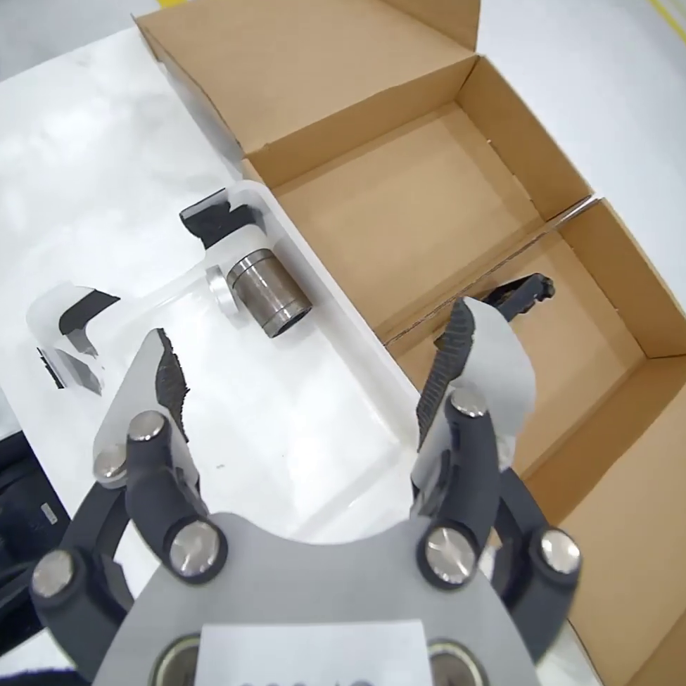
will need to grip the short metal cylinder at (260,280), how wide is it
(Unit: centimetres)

4.9 cm.

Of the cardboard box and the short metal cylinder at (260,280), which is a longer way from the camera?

The cardboard box.

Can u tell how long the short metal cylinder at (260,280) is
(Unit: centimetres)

7.3 cm.

